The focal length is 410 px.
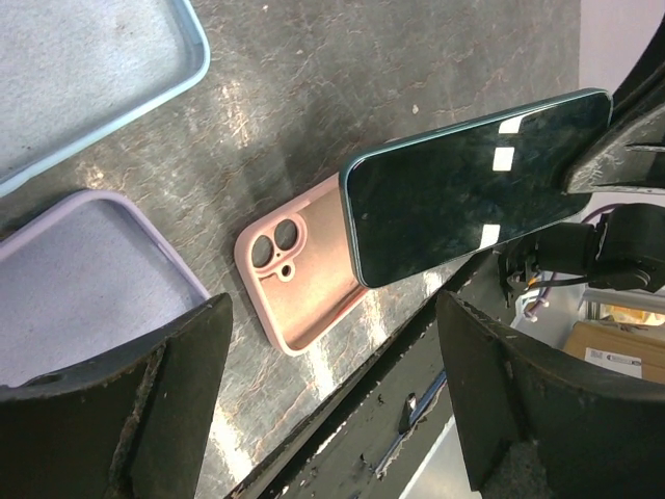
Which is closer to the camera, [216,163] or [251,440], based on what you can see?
[216,163]

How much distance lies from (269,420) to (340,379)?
58 millimetres

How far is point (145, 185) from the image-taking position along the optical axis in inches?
6.24

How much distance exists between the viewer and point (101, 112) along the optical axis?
0.142 m

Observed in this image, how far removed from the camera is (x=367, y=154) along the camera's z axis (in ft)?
0.546

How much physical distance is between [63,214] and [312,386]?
0.165 metres

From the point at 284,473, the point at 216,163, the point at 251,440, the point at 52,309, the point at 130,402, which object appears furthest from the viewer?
the point at 284,473

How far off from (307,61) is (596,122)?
0.151 m

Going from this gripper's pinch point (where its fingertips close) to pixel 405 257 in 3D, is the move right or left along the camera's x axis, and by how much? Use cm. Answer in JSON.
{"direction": "right", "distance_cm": 3.4}

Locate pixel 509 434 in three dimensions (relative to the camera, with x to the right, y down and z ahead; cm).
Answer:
(3.7, 4.0, 8.7)

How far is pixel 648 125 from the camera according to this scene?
0.670 feet

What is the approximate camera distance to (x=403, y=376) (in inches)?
12.66

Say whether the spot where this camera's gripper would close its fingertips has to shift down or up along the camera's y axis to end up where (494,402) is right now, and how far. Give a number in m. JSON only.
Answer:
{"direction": "down", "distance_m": 0.017}

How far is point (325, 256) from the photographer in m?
0.235

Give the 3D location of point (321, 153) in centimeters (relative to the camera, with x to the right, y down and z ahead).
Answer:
(-0.9, -5.5, 22.7)

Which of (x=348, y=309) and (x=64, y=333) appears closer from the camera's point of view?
(x=64, y=333)

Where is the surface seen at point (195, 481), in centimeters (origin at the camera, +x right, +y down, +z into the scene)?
(-4.0, 6.4, 11.2)

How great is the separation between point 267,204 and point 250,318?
2.28 inches

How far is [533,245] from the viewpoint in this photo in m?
0.478

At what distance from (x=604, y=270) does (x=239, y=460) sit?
406 millimetres

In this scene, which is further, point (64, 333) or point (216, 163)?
point (216, 163)

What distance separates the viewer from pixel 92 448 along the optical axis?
65 millimetres

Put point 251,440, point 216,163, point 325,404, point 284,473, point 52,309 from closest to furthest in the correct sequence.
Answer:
point 52,309 < point 216,163 < point 251,440 < point 284,473 < point 325,404

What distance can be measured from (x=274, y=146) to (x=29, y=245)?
0.112m

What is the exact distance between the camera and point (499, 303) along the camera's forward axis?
0.454m

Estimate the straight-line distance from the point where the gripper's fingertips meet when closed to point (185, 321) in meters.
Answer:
0.054

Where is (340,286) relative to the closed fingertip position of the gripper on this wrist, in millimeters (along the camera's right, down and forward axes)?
(3, 3, 99)
